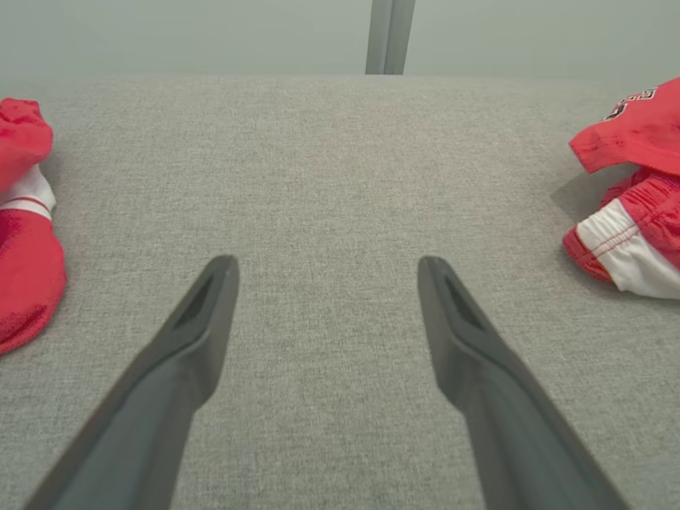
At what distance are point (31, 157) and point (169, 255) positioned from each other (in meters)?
0.091

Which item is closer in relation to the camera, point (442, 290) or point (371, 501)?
point (442, 290)

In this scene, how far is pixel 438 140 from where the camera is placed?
325 millimetres

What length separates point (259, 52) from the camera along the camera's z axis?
707 mm

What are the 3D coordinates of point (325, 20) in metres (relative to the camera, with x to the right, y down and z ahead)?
(-0.022, -0.368, 0.693)

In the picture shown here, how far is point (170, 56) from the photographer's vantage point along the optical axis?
0.686 meters

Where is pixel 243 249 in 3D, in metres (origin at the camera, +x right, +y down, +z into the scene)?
(-0.050, -0.003, 0.229)

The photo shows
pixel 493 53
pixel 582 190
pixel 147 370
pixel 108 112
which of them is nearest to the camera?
pixel 147 370

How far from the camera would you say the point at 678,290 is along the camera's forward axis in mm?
218

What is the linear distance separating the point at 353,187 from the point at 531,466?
22.3 centimetres

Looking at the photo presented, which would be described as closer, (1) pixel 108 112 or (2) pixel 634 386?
(2) pixel 634 386

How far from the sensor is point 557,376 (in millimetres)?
195

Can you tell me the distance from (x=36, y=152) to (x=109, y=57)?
545mm

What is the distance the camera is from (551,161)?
1.027 ft

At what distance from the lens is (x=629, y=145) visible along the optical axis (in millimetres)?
233

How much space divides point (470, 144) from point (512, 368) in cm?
27.4

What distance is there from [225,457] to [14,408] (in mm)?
84

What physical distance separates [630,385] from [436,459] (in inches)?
3.69

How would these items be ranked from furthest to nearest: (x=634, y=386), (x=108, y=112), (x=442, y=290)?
(x=108, y=112)
(x=634, y=386)
(x=442, y=290)

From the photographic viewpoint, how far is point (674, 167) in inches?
8.93

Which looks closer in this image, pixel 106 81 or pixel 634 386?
pixel 634 386

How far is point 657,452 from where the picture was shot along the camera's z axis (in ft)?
0.586

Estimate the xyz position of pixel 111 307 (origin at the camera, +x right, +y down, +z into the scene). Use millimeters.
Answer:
(-103, 24, 197)
